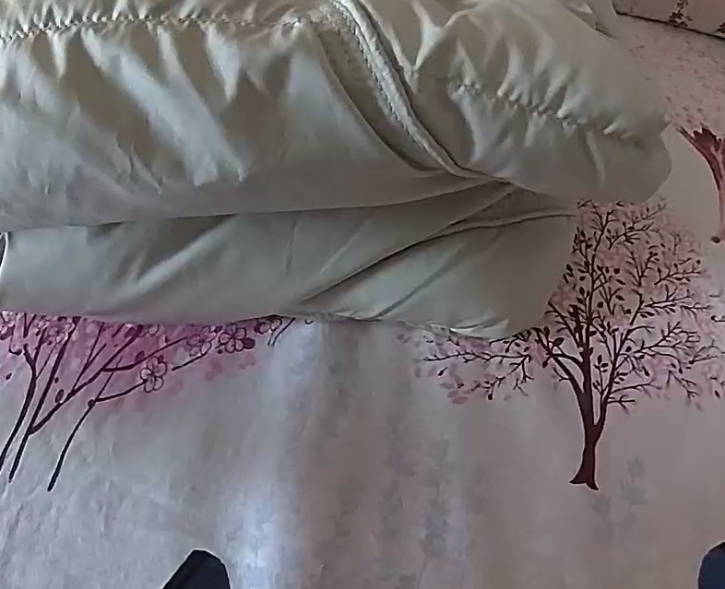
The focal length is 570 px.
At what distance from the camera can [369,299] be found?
0.526ft

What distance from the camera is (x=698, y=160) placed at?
0.233 metres

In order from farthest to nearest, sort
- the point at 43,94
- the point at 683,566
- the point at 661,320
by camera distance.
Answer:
the point at 661,320, the point at 683,566, the point at 43,94

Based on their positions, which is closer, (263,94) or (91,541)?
(263,94)

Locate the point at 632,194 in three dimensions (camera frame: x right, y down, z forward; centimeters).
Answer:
(6.0, -2.5, 11.8)

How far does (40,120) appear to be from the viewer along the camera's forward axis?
0.096 metres

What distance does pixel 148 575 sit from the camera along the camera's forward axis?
0.443 feet

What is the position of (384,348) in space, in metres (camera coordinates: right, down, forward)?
(0.007, 0.017, 0.175)

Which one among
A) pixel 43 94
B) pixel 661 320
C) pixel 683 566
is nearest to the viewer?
pixel 43 94

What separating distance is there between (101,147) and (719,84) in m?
0.336

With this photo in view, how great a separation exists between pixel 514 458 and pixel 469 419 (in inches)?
0.68

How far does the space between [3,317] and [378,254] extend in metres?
0.161

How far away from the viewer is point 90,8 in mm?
91

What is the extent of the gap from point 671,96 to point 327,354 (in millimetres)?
240

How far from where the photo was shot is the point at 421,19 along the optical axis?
0.096m

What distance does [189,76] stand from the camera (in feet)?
0.316

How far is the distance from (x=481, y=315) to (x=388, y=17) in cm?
9.3

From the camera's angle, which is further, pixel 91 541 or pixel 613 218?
pixel 613 218

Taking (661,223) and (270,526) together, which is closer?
(270,526)

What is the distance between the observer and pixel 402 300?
0.160 m

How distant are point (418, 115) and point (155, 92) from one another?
4.9cm

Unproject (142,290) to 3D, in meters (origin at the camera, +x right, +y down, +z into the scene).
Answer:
(-0.063, -0.003, 0.156)

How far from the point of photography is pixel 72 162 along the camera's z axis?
0.335ft
